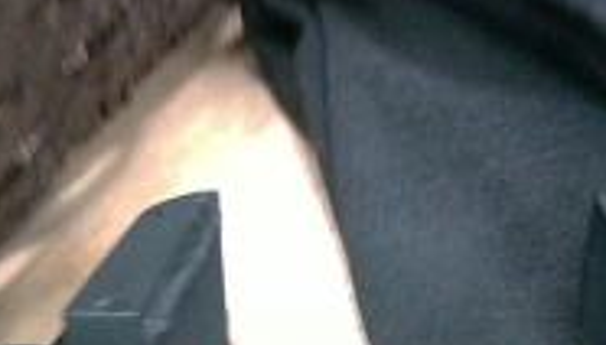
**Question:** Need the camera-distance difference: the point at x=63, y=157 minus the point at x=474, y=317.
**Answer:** 39 millimeters

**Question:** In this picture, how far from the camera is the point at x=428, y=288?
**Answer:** 100 millimeters

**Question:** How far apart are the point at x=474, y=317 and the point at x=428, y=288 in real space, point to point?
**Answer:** 8 millimeters

